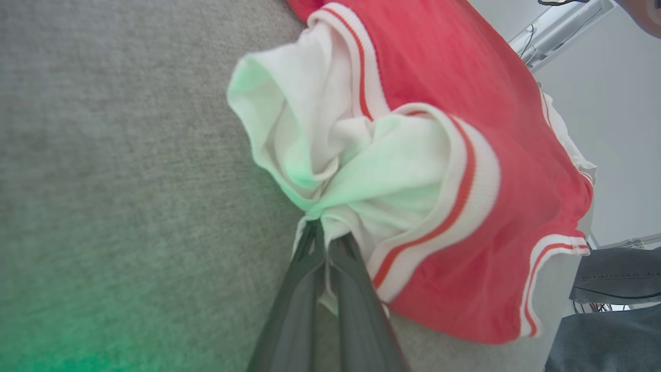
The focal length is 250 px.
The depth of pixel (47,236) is 48 millimetres.
